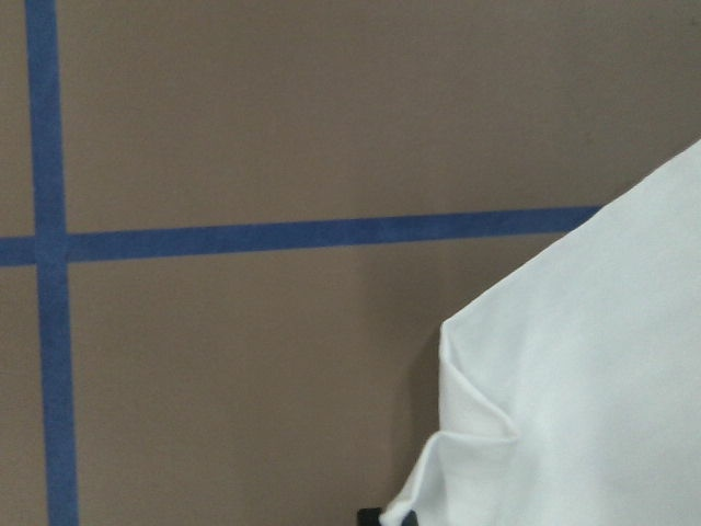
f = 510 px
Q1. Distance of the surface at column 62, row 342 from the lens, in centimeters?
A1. Somewhere near 18 cm.

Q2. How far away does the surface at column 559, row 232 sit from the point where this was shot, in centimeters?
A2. Roughly 21 cm.

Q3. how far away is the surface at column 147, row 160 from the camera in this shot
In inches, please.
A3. Depth: 7 in.

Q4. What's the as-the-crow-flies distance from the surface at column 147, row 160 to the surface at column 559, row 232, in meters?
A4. Roughly 0.16 m in a straight line.

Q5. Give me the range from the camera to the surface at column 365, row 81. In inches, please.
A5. 8 in, roughly.

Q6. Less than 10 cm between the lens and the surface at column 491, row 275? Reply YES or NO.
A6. NO

